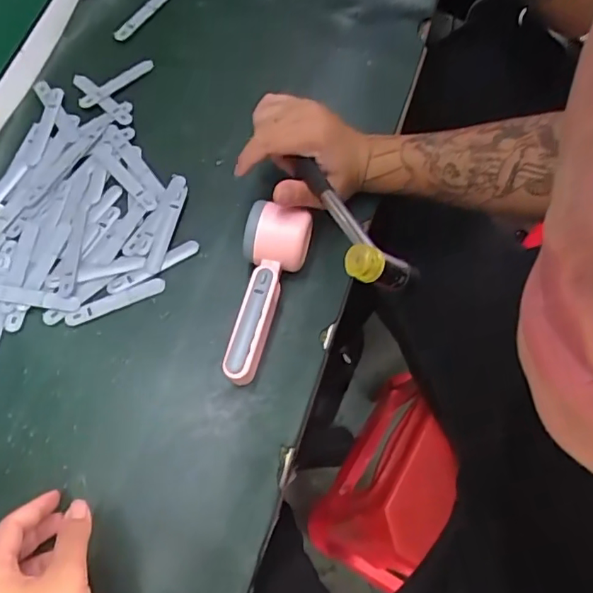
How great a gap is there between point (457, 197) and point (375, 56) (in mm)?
222

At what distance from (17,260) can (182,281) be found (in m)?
0.160

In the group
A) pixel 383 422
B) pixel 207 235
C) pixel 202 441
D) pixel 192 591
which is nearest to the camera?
pixel 192 591

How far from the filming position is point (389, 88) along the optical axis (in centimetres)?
66.0

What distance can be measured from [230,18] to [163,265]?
0.357 metres

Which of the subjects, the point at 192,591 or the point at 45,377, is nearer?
the point at 192,591

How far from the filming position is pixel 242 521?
1.484ft

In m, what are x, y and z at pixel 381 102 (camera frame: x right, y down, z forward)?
(0.104, -0.236, 0.669)

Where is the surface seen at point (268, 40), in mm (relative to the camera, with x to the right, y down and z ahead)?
(-36, -329, 707)

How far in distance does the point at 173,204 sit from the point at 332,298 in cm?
18.6

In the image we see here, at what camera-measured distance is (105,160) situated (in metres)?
0.568

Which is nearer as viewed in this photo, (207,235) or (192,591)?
(192,591)

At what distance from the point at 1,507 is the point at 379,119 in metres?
0.575

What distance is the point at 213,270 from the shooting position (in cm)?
54.0

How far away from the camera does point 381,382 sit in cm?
123.4

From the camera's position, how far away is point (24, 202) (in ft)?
1.811

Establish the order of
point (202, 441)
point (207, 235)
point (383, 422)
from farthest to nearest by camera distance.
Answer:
point (383, 422)
point (207, 235)
point (202, 441)

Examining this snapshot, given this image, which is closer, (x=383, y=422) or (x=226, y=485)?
(x=226, y=485)

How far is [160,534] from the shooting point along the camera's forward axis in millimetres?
453

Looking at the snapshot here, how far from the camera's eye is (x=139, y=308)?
0.522 meters

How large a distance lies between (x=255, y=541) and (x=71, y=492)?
16.1 cm

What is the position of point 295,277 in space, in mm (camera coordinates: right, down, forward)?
(-1, -19, 523)

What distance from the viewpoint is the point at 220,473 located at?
18.42 inches
